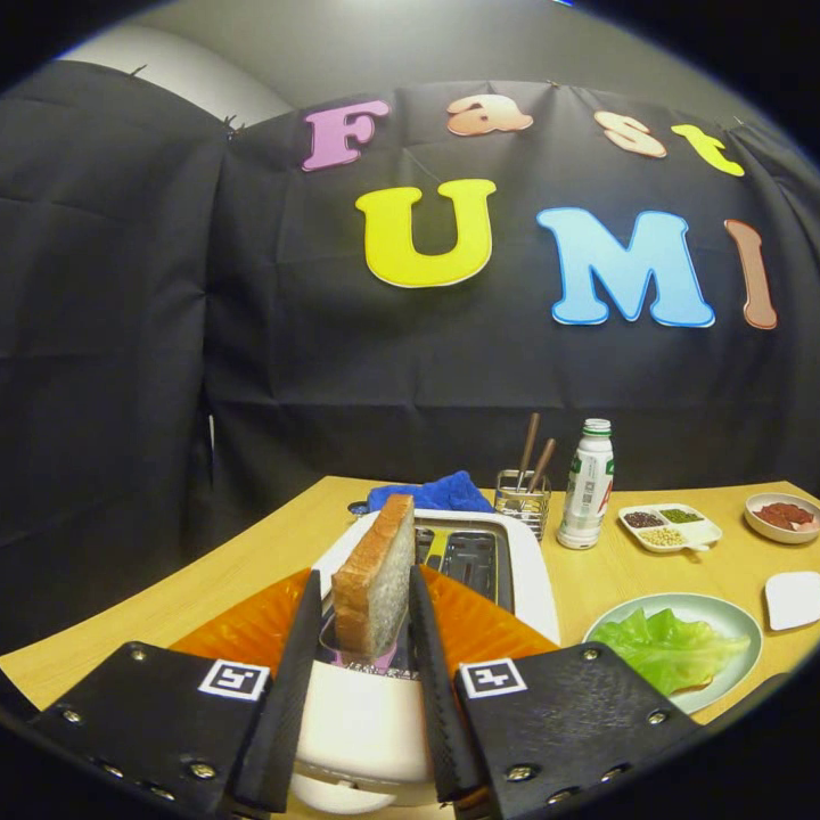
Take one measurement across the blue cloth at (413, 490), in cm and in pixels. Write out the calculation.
Physical size: about 16.2 cm
Opposite edges: (370, 490), (480, 492)
Size in the image = sqrt((480 - 370)^2 + (492 - 490)^2) = 110 px
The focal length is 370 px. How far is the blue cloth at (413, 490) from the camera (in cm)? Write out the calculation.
Distance = focal length * physical size / size in the image = 370 * 16.2 / 110 = 54.5 cm
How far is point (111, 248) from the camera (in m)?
0.62
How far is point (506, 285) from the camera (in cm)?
66.9
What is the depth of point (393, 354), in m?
0.77
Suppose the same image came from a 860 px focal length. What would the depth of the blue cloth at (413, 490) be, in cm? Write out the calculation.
Distance = focal length * physical size / size in the image = 860 * 16.2 / 110 = 126.7 cm
